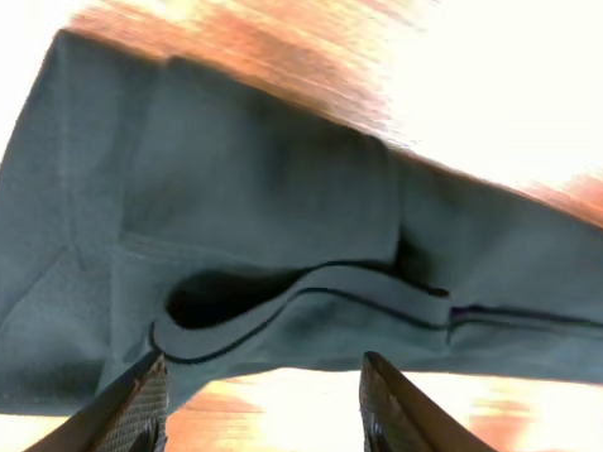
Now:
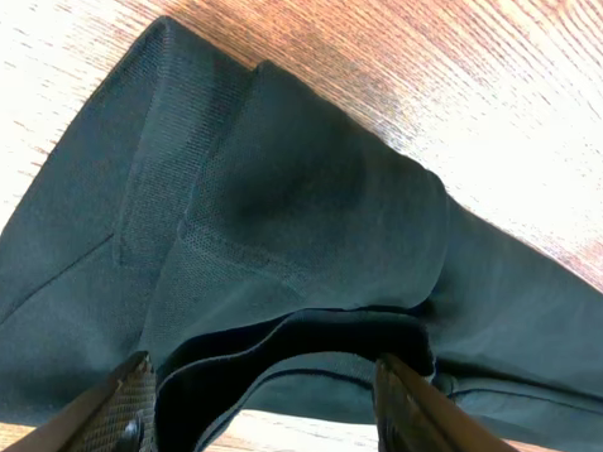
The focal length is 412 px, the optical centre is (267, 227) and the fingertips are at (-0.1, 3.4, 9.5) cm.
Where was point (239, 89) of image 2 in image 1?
[146, 91]
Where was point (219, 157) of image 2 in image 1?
[136, 164]
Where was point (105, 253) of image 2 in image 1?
[66, 261]
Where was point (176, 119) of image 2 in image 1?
[90, 132]
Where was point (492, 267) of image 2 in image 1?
[460, 214]
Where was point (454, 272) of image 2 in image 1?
[417, 226]
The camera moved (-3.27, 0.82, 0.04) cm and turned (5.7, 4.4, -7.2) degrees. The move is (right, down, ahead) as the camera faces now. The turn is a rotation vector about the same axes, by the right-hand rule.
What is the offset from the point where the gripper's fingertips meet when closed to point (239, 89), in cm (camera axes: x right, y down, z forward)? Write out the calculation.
In image 1: (146, 91)
Lens distortion: small
With the camera's turn undone = (146, 91) rotated by (-5.7, -4.4, 7.2) degrees = (131, 117)
Parallax in x = 131 - 239 = -108 px
Pixels from centre = 131 - 267 = -136 px
Depth = (focal length * move right - pixels from centre * move ahead) / parallax = (412 * (-3.27) - (-136) * 0.04) / (-108) = (-1347.24 - (-5.44)) / (-108) = -1341.8 / (-108) = 12.4 cm
Right of the camera = (x - centre x) * depth / focal length = (239 - 267) * 12.4 / 412 = -0.8 cm
Down from the camera = (y - centre y) * depth / focal length = (89 - 227) * 12.4 / 412 = -4.2 cm
Offset = (right, down, depth) - fingertips = (-0.8, -4.2, 12.4) - (-0.1, 3.4, 9.5) = (-0.7, -7.6, 2.9) cm
Between the fingers? no
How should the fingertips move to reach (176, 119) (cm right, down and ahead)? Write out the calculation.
In image 1: (90, 132)
Lens distortion: small
With the camera's turn undone = (90, 132) rotated by (-5.7, -4.4, 7.2) degrees = (67, 148)
Parallax in x = 67 - 176 = -109 px
Pixels from centre = 67 - 267 = -200 px
Depth = (focal length * move right - pixels from centre * move ahead) / parallax = (412 * (-3.27) - (-200) * 0.04) / (-109) = (-1347.24 - (-8)) / (-109) = -1339.24 / (-109) = 12.3 cm
Right of the camera = (x - centre x) * depth / focal length = (176 - 267) * 12.3 / 412 = -2.7 cm
Down from the camera = (y - centre y) * depth / focal length = (119 - 227) * 12.3 / 412 = -3.2 cm
Offset = (right, down, depth) - fingertips = (-2.7, -3.2, 12.3) - (-0.1, 3.4, 9.5) = (-2.6, -6.6, 2.8) cm
Between the fingers? no
